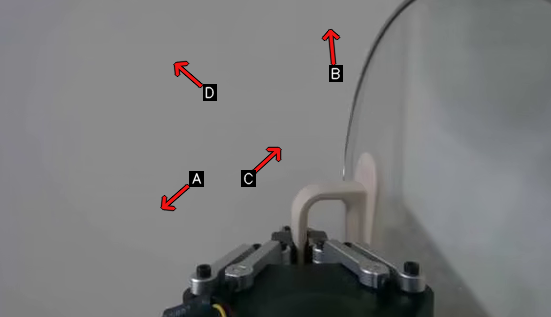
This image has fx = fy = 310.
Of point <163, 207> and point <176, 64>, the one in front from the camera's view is point <176, 64>.
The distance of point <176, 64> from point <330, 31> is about 10 inches.
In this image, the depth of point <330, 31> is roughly 20 inches.
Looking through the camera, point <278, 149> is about 23 inches away.
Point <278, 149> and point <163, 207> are 10 inches apart.
